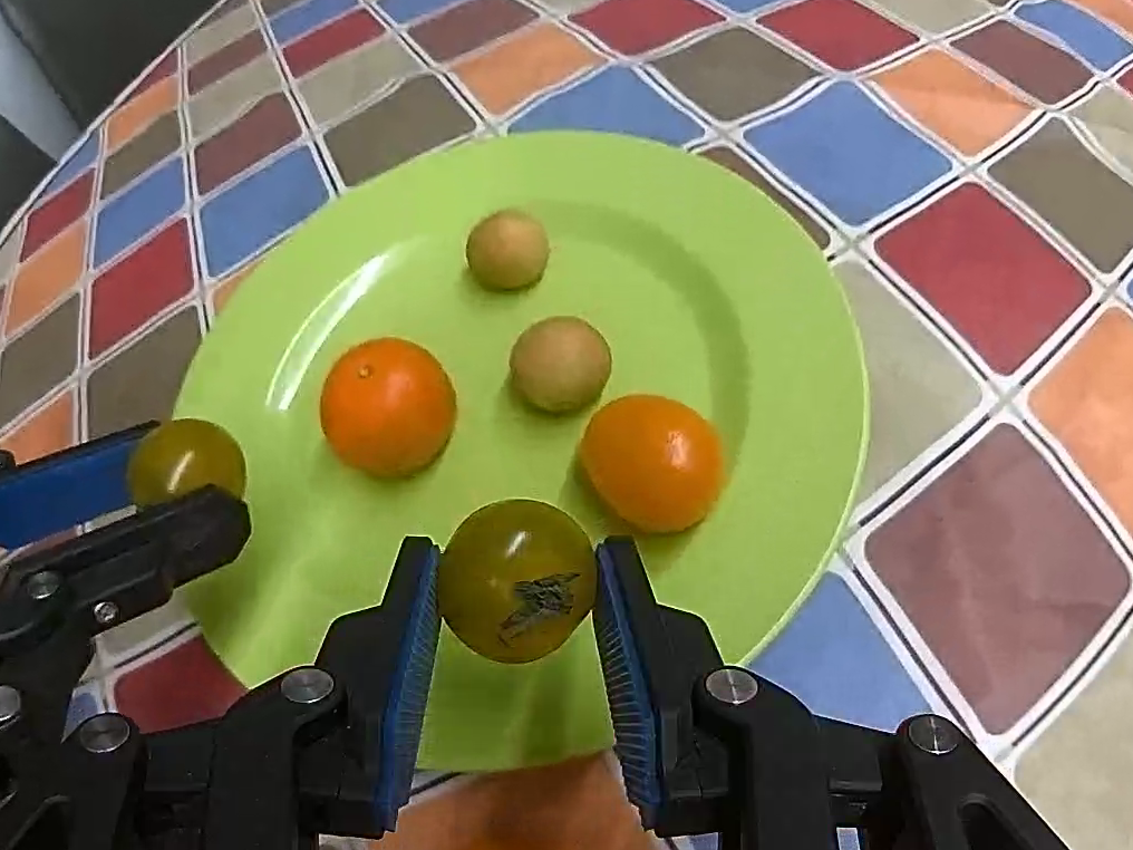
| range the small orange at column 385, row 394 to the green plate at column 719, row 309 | 4 inches |
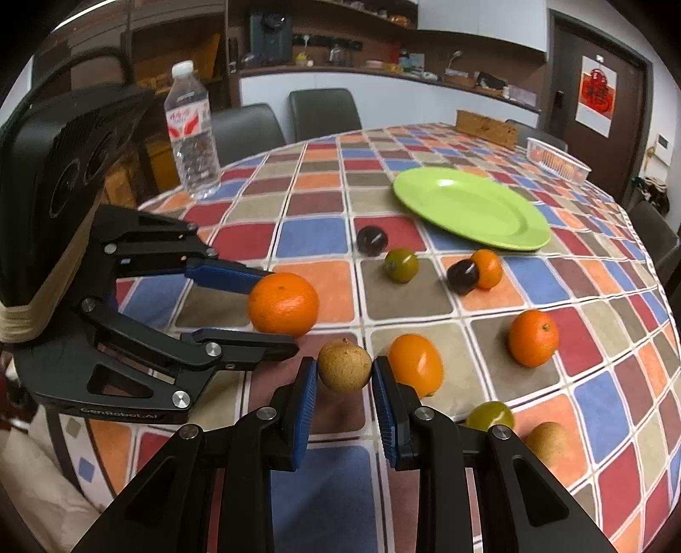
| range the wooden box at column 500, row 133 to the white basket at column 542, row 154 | 8 inches |
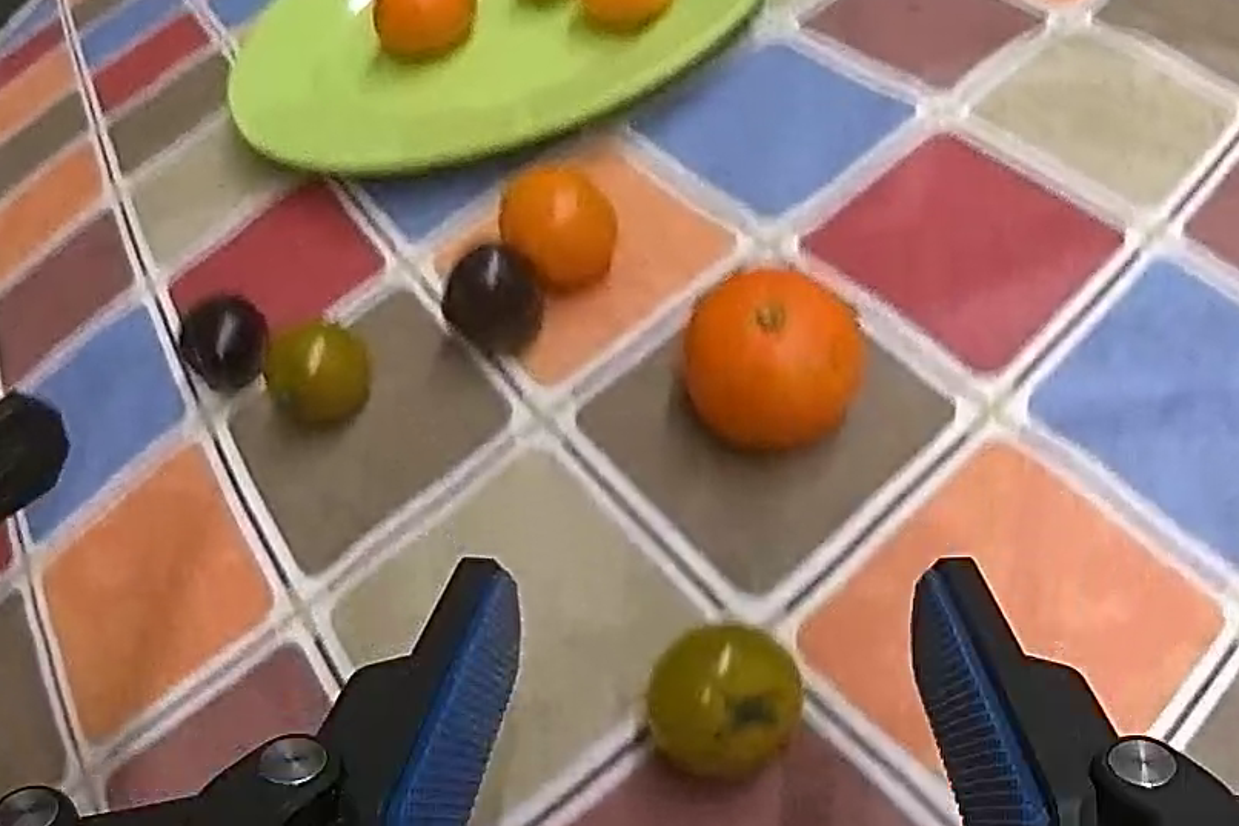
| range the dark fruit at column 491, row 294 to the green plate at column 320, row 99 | 6 inches |
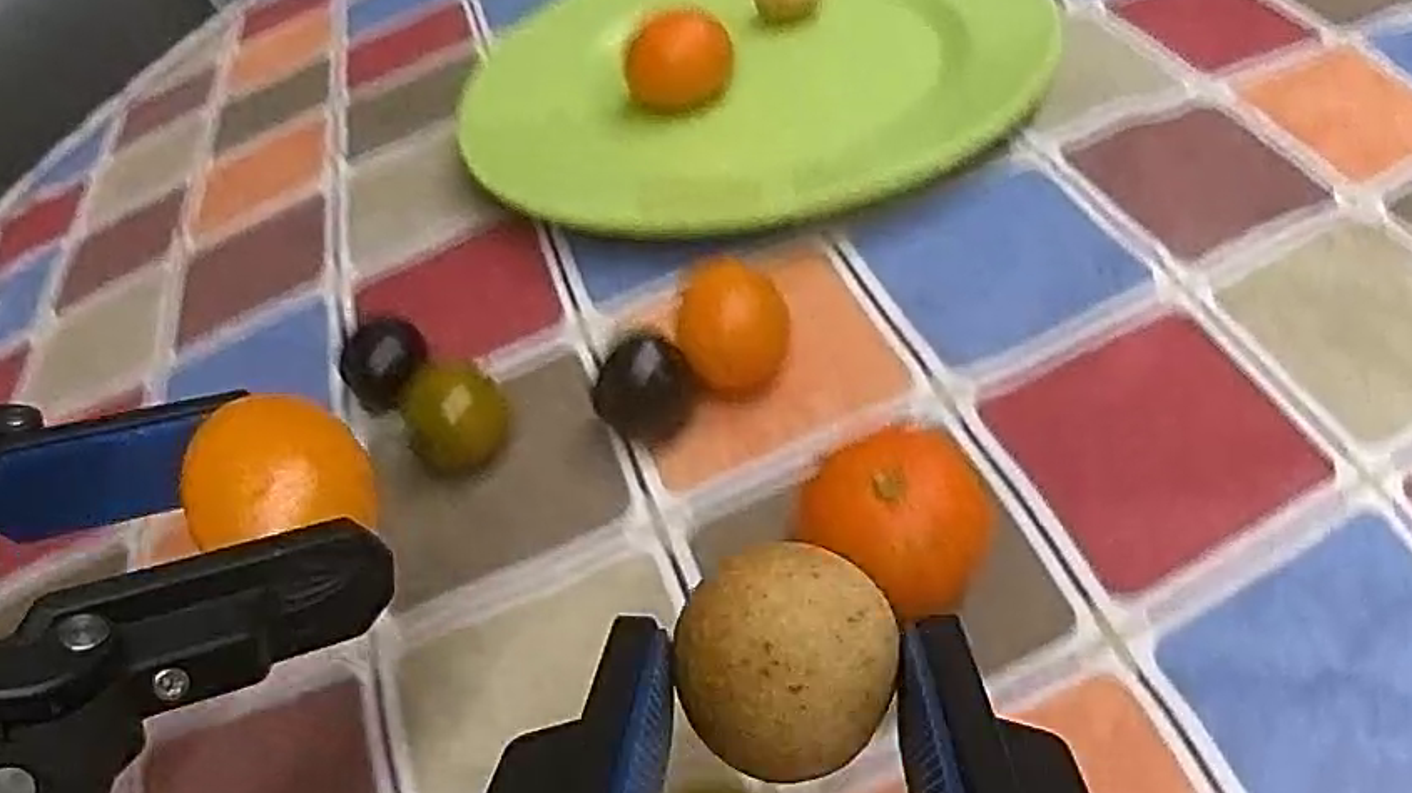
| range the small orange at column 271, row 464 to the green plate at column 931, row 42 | 11 inches |
